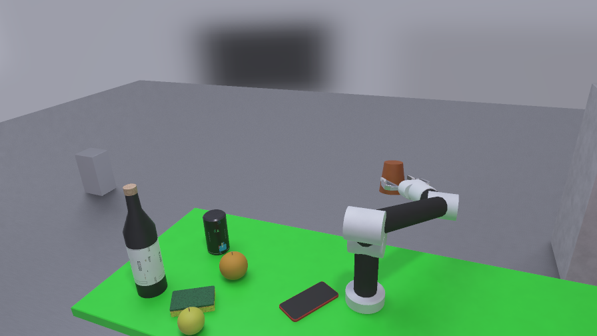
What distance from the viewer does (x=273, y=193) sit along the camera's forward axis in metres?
2.912

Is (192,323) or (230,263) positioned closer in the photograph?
(192,323)

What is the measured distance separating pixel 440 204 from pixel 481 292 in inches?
9.35

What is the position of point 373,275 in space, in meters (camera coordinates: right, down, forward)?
(0.174, 0.248, 0.946)

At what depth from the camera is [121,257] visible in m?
2.280

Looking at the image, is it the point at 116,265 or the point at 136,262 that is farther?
the point at 116,265

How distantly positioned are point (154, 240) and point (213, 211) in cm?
22.6

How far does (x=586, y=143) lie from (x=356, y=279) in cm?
155.3

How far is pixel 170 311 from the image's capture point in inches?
38.21

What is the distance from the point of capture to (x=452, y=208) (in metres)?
1.088

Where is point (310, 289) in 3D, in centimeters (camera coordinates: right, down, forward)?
(3.0, 30.9, 104.3)

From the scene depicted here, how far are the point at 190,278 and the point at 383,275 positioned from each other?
0.521 metres

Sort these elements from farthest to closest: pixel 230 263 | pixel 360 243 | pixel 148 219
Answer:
pixel 230 263
pixel 148 219
pixel 360 243

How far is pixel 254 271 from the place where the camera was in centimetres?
112.6

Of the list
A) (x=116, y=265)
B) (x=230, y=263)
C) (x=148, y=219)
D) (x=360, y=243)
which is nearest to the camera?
(x=360, y=243)

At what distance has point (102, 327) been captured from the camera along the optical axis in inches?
71.30

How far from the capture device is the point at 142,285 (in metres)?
1.026

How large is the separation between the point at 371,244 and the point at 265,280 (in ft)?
1.133

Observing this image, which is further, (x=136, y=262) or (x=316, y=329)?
(x=136, y=262)

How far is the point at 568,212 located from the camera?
202.2cm

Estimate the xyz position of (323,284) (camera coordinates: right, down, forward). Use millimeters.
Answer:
(65, 301, 1057)

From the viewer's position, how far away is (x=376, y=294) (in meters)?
0.979

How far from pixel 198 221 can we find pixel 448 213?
2.603ft
